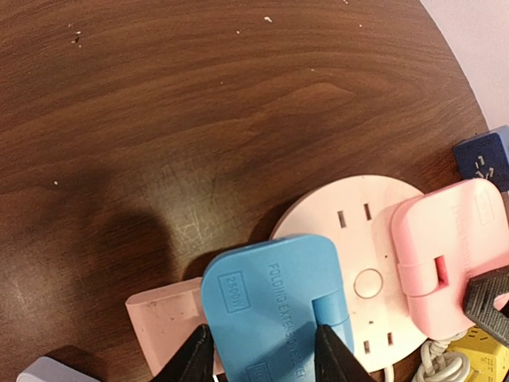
Prompt: Sorting by position in the frame with the lowest in the image listed first, which of the small pink adapter at pixel (449, 231) or the blue plug at pixel (481, 155) comes first?
Response: the small pink adapter

Prompt: To set a sponge in the opposite half of the image from the small pink adapter at pixel (449, 231), should the robot put it in the left or right half?
Response: left

Prompt: Hand placement for shoving the blue plug at pixel (481, 155) toward the gripper: right or left side of it, from the camera's view?
Response: right

Prompt: In the camera image, does the small pink adapter at pixel (449, 231) fail to be on the gripper's left?
Response: yes

Prompt: Does moving the blue plug at pixel (481, 155) to the image centre require increasing its x-coordinate?
Response: no

